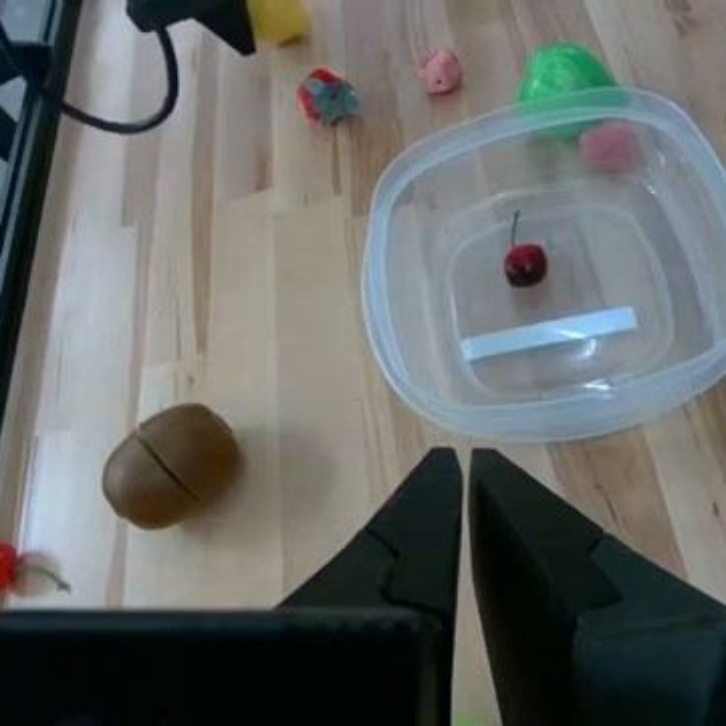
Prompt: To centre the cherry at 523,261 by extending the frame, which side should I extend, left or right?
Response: right

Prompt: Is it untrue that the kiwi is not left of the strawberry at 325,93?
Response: yes

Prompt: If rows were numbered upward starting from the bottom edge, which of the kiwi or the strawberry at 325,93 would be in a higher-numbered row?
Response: the strawberry

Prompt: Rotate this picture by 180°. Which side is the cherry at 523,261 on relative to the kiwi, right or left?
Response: left

